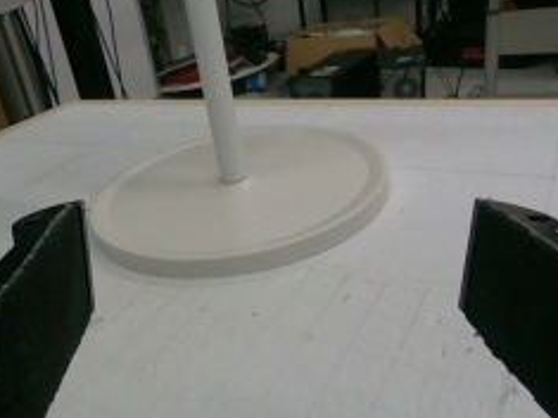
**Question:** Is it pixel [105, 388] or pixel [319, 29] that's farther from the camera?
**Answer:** pixel [319, 29]

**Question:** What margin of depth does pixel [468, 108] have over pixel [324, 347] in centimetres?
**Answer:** about 23.4 cm

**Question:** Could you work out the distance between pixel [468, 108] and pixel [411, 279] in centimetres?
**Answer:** about 25.1 cm

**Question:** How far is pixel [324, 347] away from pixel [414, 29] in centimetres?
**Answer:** about 336.5 cm

